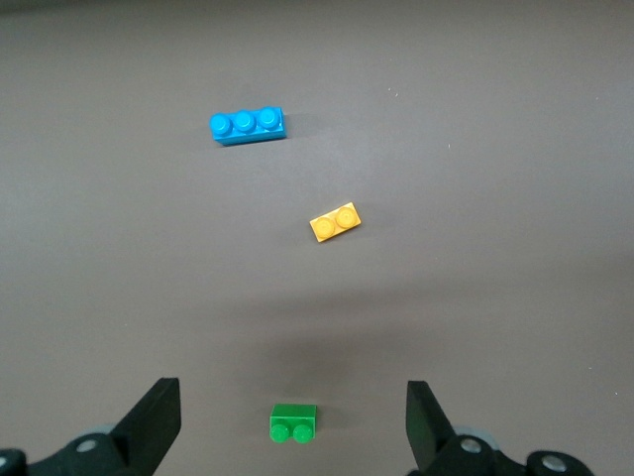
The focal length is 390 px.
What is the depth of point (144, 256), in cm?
55.7
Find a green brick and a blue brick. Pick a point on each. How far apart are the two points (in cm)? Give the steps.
Green brick: pixel (291, 418), depth ≈ 53.0 cm
Blue brick: pixel (261, 124), depth ≈ 49.6 cm
Gap across the image ≈ 39.9 cm
Depth gap = 53.0 - 49.6 = 3.4 cm
Straight-line distance = √(gap across the image² + depth gap²) = √(39.9² + 3.4²) = 40.0 cm
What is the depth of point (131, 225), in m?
0.555
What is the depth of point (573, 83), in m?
0.523
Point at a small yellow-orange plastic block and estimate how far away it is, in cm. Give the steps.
Pixel: (342, 218)
Edge pixels: (314, 232), (356, 212)
Size in the image = √((356 - 314)² + (232 - 212)²) = 47 px
Physical size ≈ 6.1 cm
Distance = focal length · physical size / size in the image = 390 · 6.1 / 47 = 50.6 cm
